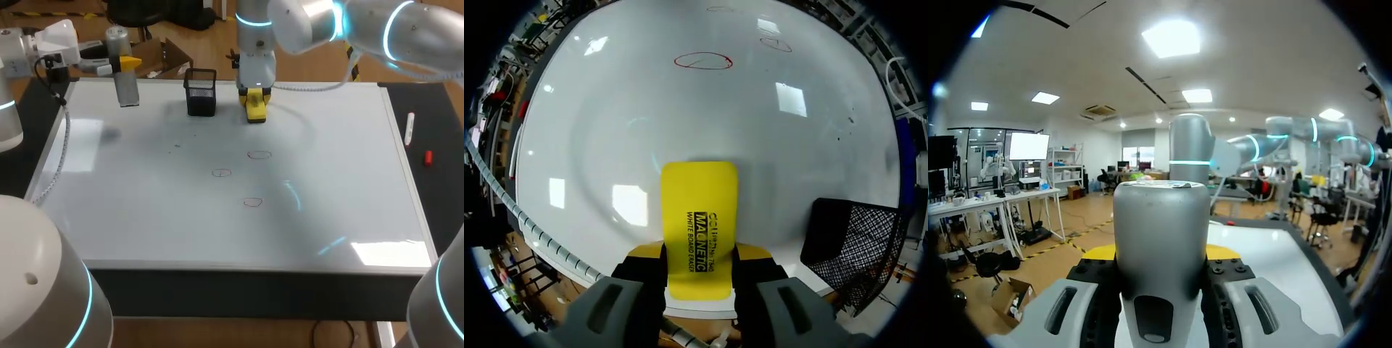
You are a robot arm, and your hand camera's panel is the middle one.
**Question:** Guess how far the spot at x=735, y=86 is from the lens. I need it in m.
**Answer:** ~0.122 meters

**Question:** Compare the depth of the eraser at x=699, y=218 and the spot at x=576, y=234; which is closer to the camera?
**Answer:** The eraser at x=699, y=218

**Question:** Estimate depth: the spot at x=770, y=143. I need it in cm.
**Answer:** ~12.1 centimeters

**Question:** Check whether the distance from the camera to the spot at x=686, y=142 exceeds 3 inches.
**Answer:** Yes

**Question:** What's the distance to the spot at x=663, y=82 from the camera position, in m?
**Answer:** ~0.123 meters

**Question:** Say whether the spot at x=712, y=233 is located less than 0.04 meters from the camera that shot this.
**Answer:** No

